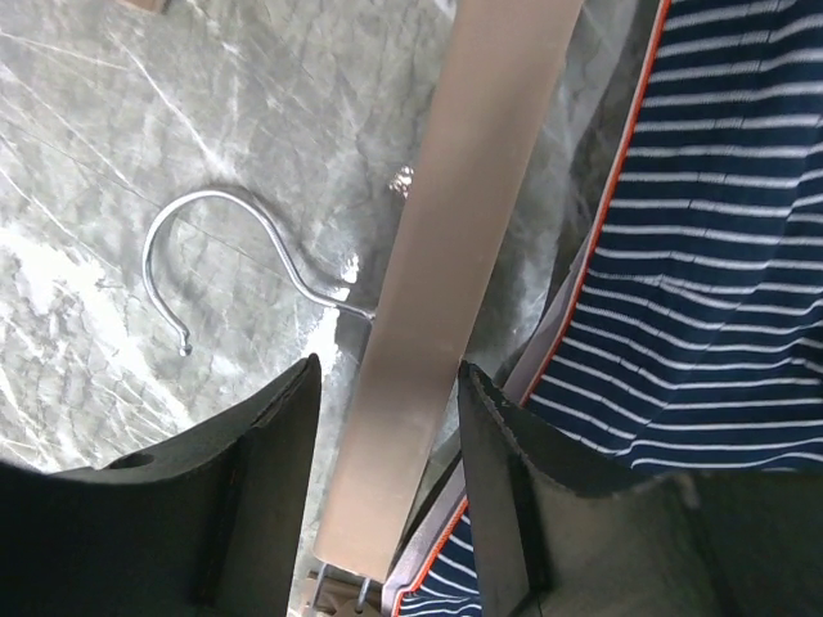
The distance from the gripper fingertips to the striped cloth at (687,354) is what, in centimetres? Roughly is fine. Leave out the unit. -> 8
